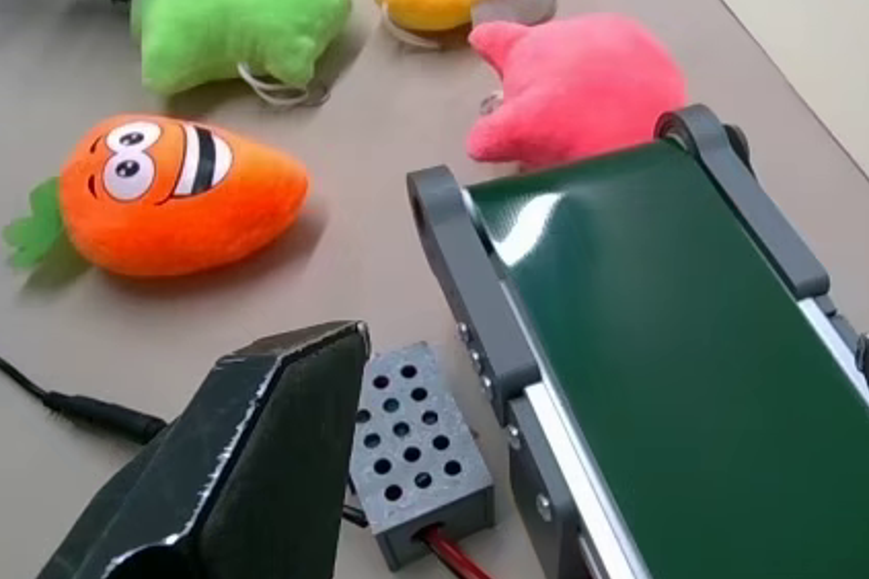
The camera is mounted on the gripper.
**What's the minimum gripper opening that fits around the toy at 161,196? No need to be exact. Answer in a sentence.**
The width across the toy at 161,196 works out to 6 cm.

**Would you say the conveyor belt at 740,450 or the toy at 161,196 is farther from the camera? Answer in a sentence.**
As for the conveyor belt at 740,450 and the toy at 161,196, the farther away is the toy.

